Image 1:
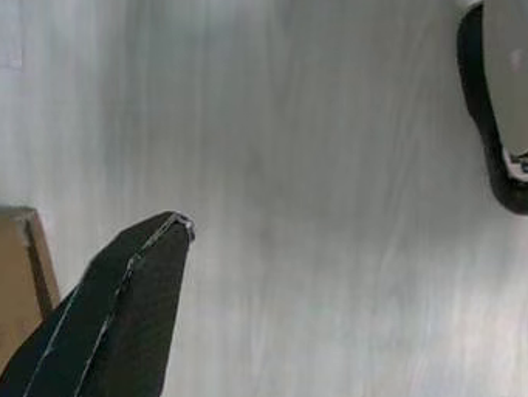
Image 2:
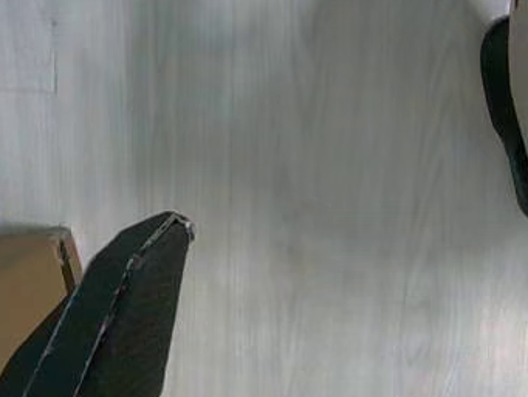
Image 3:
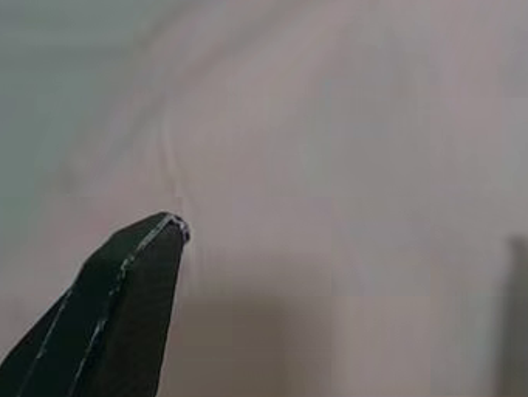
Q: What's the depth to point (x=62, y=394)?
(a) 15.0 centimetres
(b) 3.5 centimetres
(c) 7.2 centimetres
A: c
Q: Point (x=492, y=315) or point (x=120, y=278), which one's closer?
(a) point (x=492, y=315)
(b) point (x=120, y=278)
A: b
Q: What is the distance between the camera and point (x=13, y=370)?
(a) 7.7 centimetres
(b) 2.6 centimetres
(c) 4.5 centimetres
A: a
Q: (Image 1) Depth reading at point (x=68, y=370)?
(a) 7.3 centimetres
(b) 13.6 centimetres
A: a
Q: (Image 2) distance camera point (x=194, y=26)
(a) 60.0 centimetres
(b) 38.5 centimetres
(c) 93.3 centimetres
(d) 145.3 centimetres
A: a
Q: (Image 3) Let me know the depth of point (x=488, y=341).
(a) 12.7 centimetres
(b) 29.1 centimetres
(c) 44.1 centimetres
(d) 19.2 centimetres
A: a
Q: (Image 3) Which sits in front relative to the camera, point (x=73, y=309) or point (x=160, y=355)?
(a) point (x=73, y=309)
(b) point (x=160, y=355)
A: a
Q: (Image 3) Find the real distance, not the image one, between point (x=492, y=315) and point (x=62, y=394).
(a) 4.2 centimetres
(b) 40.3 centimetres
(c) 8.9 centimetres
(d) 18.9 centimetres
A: c
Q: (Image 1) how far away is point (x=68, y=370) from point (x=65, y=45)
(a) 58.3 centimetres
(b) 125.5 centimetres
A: a
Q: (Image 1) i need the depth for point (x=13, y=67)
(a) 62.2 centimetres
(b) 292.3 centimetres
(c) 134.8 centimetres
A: a
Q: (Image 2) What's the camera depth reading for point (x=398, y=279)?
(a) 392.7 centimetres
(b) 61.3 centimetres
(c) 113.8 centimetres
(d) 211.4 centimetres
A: b
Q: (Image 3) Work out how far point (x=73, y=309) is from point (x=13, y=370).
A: 1.0 centimetres.
